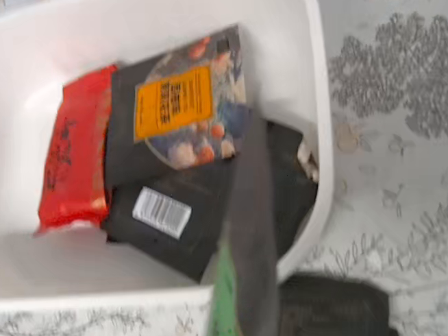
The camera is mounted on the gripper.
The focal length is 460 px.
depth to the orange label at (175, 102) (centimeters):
27
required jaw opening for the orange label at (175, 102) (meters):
0.05
